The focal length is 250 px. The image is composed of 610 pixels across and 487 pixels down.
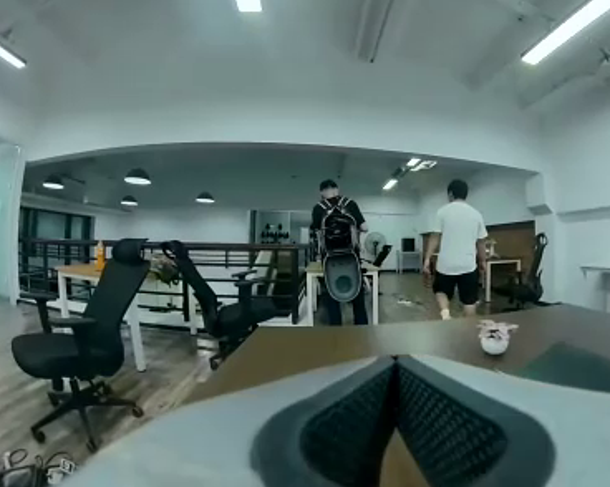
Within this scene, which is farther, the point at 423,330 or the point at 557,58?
the point at 557,58

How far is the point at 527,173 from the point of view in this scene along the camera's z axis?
2575mm

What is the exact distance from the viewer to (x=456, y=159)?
2.600 m

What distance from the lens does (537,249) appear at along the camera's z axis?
2093 millimetres

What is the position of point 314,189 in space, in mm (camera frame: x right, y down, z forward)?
(160, -1080, 5009)

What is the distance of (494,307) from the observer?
3013 mm

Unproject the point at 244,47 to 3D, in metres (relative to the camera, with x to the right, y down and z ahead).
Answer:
(-0.873, -2.318, 2.610)

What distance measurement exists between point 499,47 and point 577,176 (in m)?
1.980

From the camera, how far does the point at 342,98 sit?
8.683 feet

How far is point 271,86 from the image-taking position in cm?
269.4

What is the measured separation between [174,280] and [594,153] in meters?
4.657

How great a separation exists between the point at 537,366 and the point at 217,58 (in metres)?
3.810

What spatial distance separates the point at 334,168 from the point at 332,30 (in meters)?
2.800

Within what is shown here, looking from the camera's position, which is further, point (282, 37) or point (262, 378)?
point (282, 37)

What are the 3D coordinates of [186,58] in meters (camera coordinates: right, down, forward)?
(-1.634, -2.232, 2.717)

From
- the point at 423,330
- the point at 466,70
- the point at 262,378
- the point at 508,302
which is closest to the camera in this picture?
the point at 262,378

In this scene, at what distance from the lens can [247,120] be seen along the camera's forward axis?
2748mm

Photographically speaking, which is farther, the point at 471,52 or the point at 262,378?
the point at 471,52

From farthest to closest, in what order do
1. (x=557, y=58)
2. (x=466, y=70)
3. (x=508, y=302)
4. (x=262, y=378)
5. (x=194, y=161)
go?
(x=194, y=161), (x=508, y=302), (x=466, y=70), (x=557, y=58), (x=262, y=378)

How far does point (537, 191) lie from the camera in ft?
8.189

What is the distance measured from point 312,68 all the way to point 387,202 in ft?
9.869

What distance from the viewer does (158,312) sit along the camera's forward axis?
3289 mm

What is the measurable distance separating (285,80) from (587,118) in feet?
12.622
